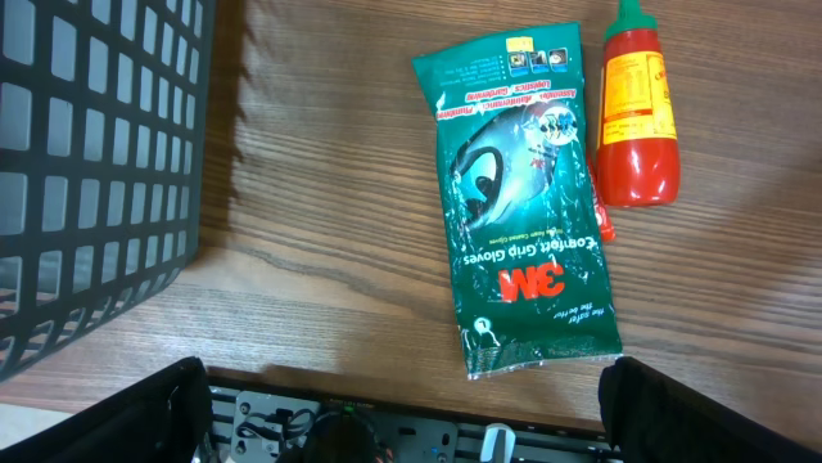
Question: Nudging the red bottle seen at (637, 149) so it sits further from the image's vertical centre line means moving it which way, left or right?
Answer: right

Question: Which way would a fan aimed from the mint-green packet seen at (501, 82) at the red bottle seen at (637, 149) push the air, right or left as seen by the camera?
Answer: right

